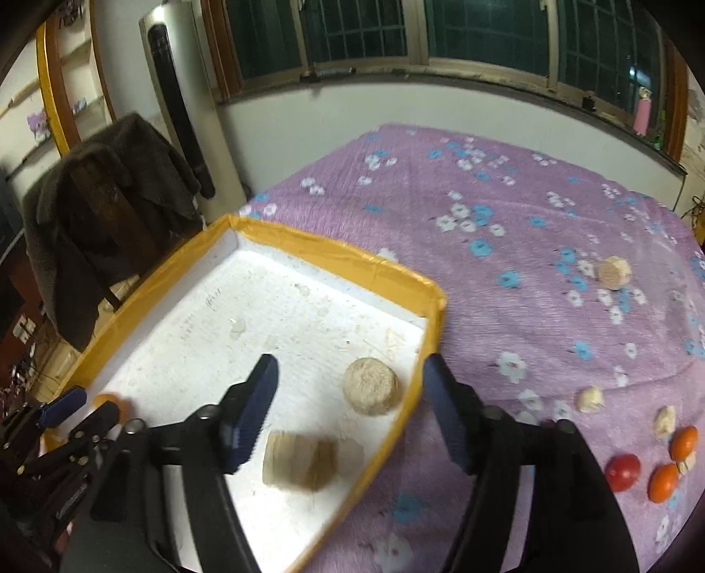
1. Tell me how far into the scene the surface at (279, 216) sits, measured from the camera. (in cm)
29.2cm
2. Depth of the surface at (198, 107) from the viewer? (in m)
1.163m
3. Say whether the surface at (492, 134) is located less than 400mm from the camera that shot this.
no
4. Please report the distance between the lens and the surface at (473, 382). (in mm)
158mm
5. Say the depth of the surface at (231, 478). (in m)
0.127m
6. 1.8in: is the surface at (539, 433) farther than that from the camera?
yes
